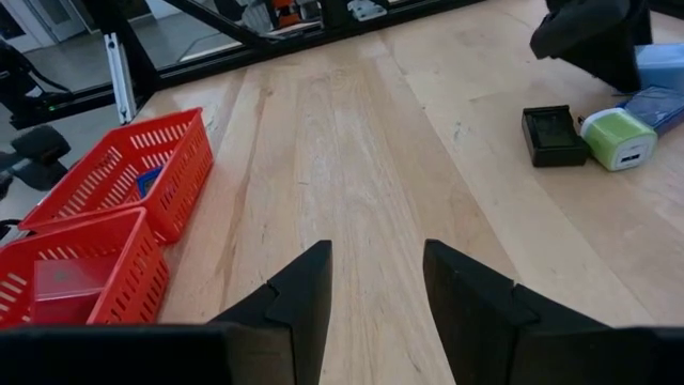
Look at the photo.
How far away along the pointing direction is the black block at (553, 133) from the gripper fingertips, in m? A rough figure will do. 0.17
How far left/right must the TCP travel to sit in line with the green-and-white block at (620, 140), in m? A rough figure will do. right by 0.17
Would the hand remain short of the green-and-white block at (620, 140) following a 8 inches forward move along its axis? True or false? False
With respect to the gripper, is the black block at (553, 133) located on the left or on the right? right
